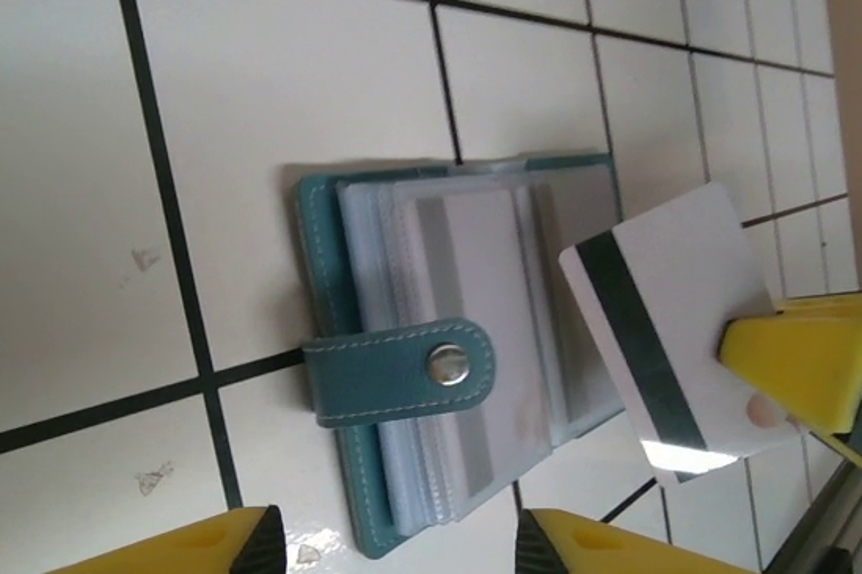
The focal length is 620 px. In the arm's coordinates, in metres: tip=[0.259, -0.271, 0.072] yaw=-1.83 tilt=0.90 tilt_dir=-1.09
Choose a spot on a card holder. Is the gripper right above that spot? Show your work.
Card holder: pixel (457, 294)
Where the gripper would land: (206, 481)
Offset right in the image: about 0.072 m
Offset up in the image: about 0.047 m
Image right, in the arm's axes = (cos(yaw), sin(yaw)) = (cos(-1.83), sin(-1.83)) = (-0.256, -0.967)
Image up, in the arm's axes = (-sin(yaw), cos(yaw)) = (0.967, -0.256)
Move = offset right * image right + offset up * image up = 0.072 * (-0.256, -0.967) + 0.047 * (0.967, -0.256) = (0.027, -0.082) m
Goal = tip + move = (0.259, -0.271) + (0.027, -0.082) = (0.286, -0.353) m
Length of the move = sqrt(0.027^2 + (-0.082)^2) = 0.086 m
Lined up (within 0.02 m)? 0.086 >= 0.02, so no
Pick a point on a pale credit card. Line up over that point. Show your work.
Pale credit card: pixel (660, 323)
Where the gripper would land: (206, 481)
Offset right in the image: about 0.125 m
Offset up in the image: about 0.038 m
Image right, in the arm's axes = (cos(yaw), sin(yaw)) = (cos(-1.83), sin(-1.83)) = (-0.256, -0.967)
Image up, in the arm's axes = (-sin(yaw), cos(yaw)) = (0.967, -0.256)
Move = offset right * image right + offset up * image up = 0.125 * (-0.256, -0.967) + 0.038 * (0.967, -0.256) = (0.005, -0.131) m
Goal = tip + move = (0.259, -0.271) + (0.005, -0.131) = (0.264, -0.402) m
Length of the move = sqrt(0.005^2 + (-0.131)^2) = 0.131 m
Lined up before the move (within 0.02 m)? 0.131 >= 0.02, so no
